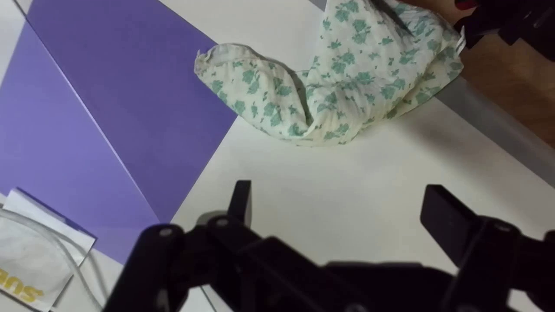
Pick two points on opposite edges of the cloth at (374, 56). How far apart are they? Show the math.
Actual size ~ 24.9 cm
Edges: (236, 112), (449, 26)
Size in pixels = sqrt((449 - 236)**2 + (112 - 26)**2) = 230 px
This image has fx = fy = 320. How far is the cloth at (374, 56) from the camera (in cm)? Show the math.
Distance = focal length * actual size / size in pixels = 320 * 24.9 / 230 = 34.6 cm
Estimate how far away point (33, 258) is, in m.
0.44
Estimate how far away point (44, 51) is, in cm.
37.1
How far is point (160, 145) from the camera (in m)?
0.39
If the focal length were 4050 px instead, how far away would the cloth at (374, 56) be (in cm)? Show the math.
Distance = focal length * actual size / size in pixels = 4050 * 24.9 / 230 = 438.5 cm
